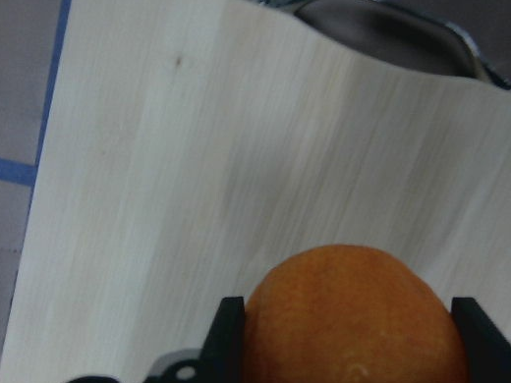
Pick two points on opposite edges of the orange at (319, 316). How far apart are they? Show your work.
Physical size ≈ 6.1 cm
Endpoints: (247, 316), (450, 316)
Size in pixels = 450 - 247 = 203 px
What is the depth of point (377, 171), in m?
0.198
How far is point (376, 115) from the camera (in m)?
0.192
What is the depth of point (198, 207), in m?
0.196
